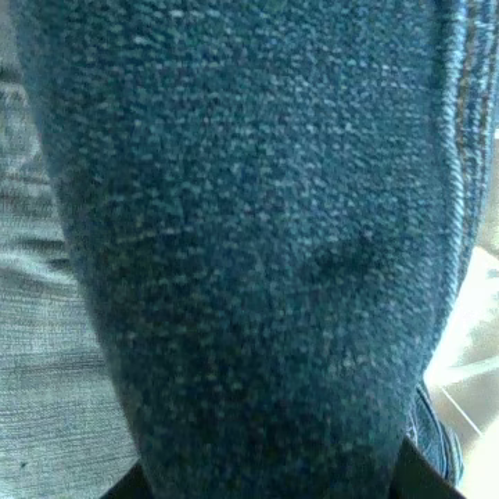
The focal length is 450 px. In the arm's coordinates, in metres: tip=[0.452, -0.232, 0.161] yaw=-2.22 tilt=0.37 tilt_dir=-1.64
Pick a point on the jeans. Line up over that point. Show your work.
Jeans: pixel (28, 429)
Going straight down, the gripper lands at: (194, 239)
Offset right in the picture ≈ -0.088 m
Offset up in the picture ≈ -0.087 m
Picture right, in the arm's axes = (cos(yaw), sin(yaw)) = (cos(-2.22), sin(-2.22)) = (-0.605, -0.797)
Picture up, in the arm's axes = (-sin(yaw), cos(yaw)) = (0.797, -0.605)
Move = offset right × picture right + offset up × picture up = -0.088 × (-0.605, -0.797) + (-0.087) × (0.797, -0.605) = (-0.016, 0.123) m
Target = tip + move = (0.452, -0.232) + (-0.016, 0.123) = (0.436, -0.109) m
Length of the move = √((-0.016)² + 0.123²) = 0.124 m
Lined up already (within 0.02 m)? 0.124 ≥ 0.02, so no
